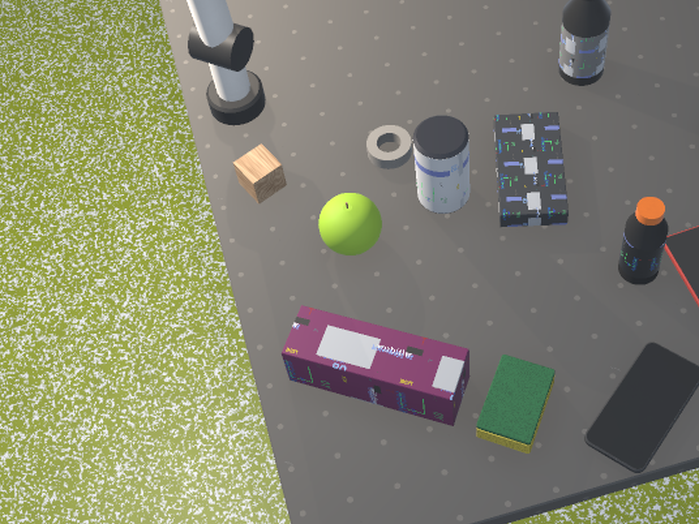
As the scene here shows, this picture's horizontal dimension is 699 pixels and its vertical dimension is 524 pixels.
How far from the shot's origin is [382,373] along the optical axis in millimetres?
1263

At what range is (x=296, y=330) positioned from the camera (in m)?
1.302

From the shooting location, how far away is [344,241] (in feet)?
4.533

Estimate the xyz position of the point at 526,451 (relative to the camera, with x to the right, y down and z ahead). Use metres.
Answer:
(0.193, 0.207, 1.265)

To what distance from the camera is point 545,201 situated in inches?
55.65

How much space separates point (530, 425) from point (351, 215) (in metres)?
0.327

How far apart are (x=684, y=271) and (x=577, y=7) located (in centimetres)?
35.6

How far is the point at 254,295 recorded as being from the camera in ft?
4.639

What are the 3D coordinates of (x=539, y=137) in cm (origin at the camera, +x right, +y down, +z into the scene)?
(24.1, -15.8, 146.6)

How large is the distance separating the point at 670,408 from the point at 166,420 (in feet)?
3.757

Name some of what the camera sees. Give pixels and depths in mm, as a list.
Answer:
- box (530, 170): 1441 mm
- can (442, 163): 1357 mm

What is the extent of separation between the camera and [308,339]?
129.5 cm

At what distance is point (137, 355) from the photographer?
88.65 inches

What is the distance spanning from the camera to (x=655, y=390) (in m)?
1.287
